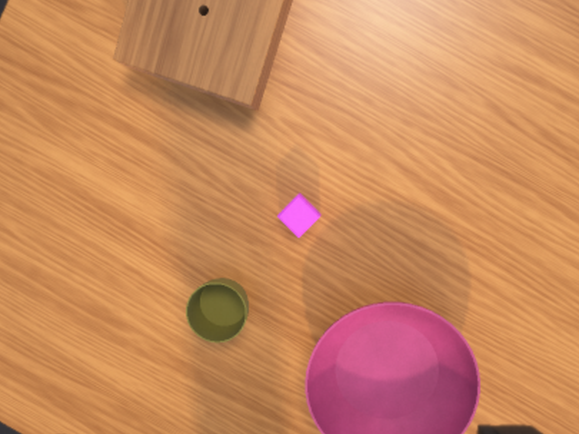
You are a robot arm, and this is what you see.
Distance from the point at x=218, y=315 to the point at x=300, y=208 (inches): 4.2
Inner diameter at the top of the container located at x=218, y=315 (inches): 1.7
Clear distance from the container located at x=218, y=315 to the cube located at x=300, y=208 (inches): 2.2
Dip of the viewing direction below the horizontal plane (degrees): 84
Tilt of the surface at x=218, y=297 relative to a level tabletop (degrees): 0
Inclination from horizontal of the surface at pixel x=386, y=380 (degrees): 0
